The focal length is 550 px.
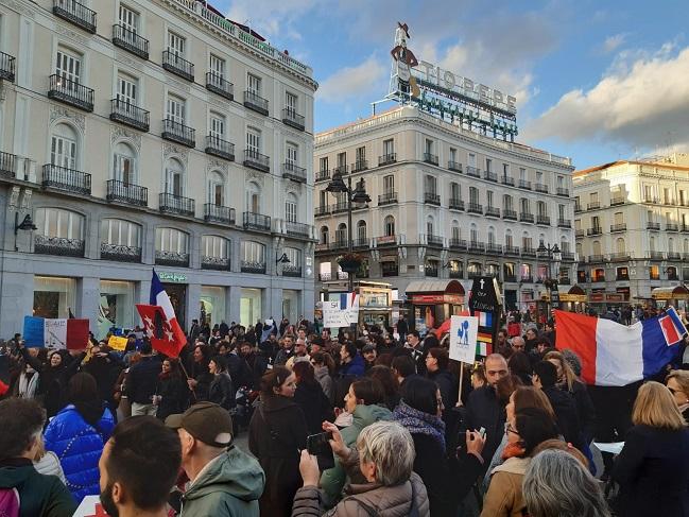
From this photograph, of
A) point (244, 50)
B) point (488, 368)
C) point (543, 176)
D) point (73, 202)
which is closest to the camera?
point (488, 368)

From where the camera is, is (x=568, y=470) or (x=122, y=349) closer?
(x=568, y=470)

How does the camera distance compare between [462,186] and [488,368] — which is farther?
[462,186]

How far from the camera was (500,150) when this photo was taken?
172 ft

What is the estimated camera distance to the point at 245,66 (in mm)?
33276

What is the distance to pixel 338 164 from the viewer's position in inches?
1992

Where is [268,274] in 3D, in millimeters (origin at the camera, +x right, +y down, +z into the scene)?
(-4632, 965, 33527)

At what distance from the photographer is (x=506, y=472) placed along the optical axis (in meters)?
2.99

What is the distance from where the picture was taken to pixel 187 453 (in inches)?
108

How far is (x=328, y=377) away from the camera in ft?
24.1

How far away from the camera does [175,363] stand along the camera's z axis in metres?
8.73

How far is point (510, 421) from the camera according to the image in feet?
12.1

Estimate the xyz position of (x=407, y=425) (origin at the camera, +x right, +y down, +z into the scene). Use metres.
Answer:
(0.45, 1.19, 3.95)

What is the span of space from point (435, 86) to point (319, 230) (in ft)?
55.3

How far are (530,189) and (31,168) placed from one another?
4486 centimetres

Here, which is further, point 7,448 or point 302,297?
point 302,297

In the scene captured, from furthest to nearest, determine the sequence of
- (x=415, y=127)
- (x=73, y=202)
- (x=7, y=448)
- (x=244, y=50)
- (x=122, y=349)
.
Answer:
(x=415, y=127), (x=244, y=50), (x=73, y=202), (x=122, y=349), (x=7, y=448)

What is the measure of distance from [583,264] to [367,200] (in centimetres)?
5954

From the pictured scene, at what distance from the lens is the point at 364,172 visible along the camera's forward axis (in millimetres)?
48283

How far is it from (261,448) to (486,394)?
219 cm

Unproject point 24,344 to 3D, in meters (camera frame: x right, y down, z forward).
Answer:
(-6.19, 1.67, 10.71)

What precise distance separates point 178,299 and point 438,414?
25.9 metres

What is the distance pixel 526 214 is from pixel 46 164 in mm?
43185
